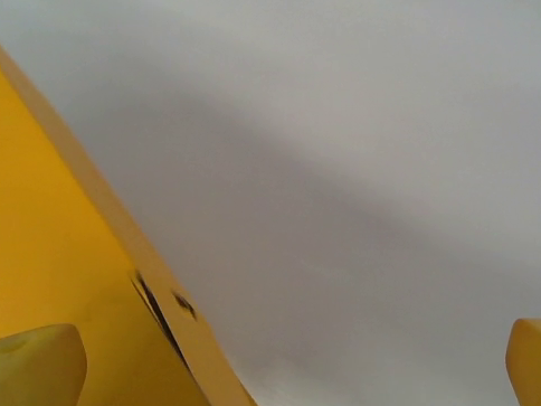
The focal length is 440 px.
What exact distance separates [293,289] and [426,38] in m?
0.235

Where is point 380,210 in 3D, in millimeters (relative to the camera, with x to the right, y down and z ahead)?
(72, 5, 284)

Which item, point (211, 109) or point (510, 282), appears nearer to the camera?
point (510, 282)

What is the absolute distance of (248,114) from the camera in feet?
1.043

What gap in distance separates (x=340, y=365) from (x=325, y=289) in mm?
43

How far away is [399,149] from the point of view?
304 millimetres

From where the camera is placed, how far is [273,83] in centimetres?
33.0

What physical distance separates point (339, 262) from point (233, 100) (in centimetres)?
14.4

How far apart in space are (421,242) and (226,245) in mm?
124

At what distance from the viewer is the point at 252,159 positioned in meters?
0.302

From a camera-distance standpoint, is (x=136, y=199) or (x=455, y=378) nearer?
(x=455, y=378)

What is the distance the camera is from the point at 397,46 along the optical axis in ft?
1.129

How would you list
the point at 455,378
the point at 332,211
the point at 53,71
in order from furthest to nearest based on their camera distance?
the point at 53,71
the point at 332,211
the point at 455,378

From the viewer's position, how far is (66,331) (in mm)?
92

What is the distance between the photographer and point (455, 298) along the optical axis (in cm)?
26.0

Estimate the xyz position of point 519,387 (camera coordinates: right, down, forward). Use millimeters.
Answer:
(53, 39, 91)

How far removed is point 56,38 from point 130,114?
10.5 centimetres

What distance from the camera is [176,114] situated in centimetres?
31.9

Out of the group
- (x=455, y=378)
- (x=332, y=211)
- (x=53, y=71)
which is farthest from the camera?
(x=53, y=71)

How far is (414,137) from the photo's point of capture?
1.009 feet

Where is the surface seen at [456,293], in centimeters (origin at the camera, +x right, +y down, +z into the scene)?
(11.2, 5.4, 26.1)

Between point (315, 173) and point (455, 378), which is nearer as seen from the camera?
point (455, 378)

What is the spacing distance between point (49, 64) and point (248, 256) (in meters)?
0.224
